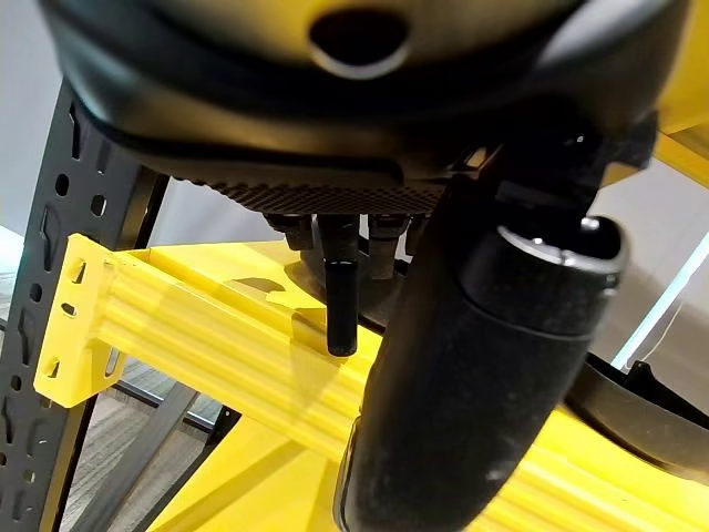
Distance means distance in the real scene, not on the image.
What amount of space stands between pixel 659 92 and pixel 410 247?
103 millimetres

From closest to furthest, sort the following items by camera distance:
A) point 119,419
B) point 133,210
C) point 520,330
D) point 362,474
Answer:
point 520,330 < point 362,474 < point 133,210 < point 119,419

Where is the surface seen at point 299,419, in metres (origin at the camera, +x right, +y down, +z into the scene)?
(-0.034, 0.069, 0.170)

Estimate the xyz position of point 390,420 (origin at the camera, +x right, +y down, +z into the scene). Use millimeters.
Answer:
(4, 27, 65)

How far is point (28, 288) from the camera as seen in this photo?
0.589 ft

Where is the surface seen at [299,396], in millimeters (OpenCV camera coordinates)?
(-34, 57, 168)

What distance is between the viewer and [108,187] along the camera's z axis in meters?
0.162

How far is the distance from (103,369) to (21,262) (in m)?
0.072

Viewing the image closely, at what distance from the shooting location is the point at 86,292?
0.169 metres

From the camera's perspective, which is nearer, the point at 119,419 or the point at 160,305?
the point at 160,305

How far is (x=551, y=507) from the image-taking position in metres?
0.155

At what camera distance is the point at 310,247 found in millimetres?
150

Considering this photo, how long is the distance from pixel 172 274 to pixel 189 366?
0.049 meters

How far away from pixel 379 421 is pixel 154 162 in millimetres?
63

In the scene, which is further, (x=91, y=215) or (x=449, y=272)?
(x=91, y=215)

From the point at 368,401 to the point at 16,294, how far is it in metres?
0.221

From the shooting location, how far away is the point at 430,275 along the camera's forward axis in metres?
0.058

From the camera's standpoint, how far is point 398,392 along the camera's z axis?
6.4 centimetres

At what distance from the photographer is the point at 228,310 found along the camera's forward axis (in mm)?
167

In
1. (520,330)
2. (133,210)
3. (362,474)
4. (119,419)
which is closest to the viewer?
(520,330)

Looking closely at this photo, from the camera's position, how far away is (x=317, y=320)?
0.187 meters

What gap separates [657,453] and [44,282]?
0.392m

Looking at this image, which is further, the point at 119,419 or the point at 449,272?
the point at 119,419
